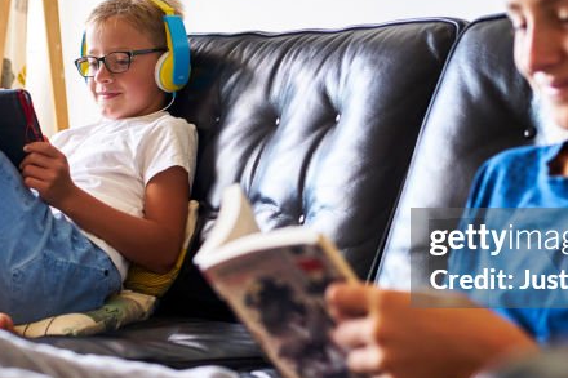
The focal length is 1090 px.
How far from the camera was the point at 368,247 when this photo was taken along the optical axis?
1.60 m

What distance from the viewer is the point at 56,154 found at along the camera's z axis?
1.72 meters

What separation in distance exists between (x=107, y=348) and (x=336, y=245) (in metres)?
0.35

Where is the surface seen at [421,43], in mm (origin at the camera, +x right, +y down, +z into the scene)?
(212, -225, 1666)

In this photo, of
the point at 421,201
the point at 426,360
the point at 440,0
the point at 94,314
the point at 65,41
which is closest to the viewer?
the point at 426,360

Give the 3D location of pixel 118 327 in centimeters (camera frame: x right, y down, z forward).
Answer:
(-26, 21, 172)

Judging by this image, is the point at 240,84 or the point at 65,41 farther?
the point at 65,41

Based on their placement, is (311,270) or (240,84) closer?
(311,270)

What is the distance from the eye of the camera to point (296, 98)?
6.00 feet

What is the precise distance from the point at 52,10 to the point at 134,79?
3.78 ft

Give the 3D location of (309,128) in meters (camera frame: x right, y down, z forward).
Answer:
(0.04, -0.10, 1.77)

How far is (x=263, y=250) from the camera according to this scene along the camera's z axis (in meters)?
0.80

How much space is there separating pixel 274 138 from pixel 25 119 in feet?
1.35

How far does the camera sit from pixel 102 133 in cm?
206

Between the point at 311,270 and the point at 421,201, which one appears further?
the point at 421,201

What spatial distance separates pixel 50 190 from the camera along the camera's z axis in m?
1.71

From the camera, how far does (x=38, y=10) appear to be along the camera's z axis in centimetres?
378

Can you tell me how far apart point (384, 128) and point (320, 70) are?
0.22 meters

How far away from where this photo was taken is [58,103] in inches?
122

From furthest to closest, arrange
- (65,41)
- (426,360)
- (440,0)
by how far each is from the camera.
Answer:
(65,41), (440,0), (426,360)

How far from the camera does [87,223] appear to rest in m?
1.74

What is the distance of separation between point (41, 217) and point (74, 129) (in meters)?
0.42

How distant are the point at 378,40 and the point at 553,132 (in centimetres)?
46
